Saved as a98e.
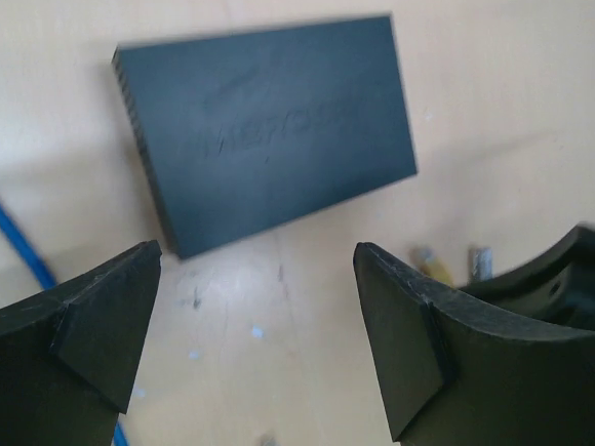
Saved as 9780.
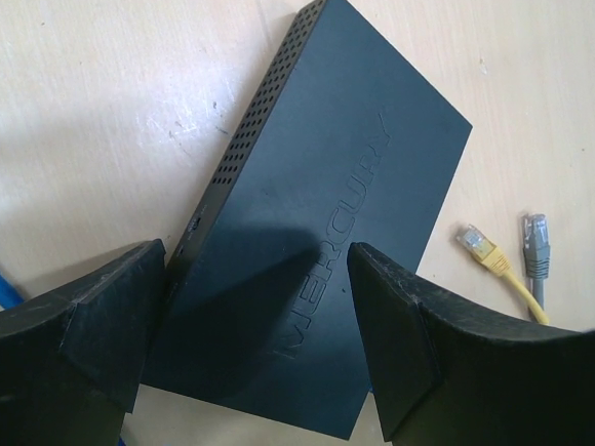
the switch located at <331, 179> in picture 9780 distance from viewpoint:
6.1 in.
